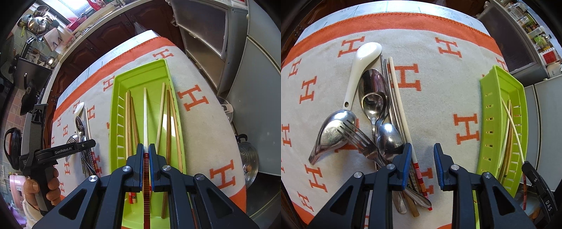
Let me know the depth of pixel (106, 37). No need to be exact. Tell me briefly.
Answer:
Judging by eye, pixel (106, 37) is 26 inches from the camera.
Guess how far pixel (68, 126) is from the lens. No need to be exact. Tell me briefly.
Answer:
The image puts pixel (68, 126) at a depth of 13 inches.
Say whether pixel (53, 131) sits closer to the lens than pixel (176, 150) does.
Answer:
No.
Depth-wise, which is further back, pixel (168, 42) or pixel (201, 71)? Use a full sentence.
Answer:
Looking at pixel (168, 42) and pixel (201, 71), the one further back is pixel (201, 71).
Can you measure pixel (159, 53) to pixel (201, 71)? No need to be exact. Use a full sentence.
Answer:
A straight line from pixel (159, 53) to pixel (201, 71) would be 31 inches long.
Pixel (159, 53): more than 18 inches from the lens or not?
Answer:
No.
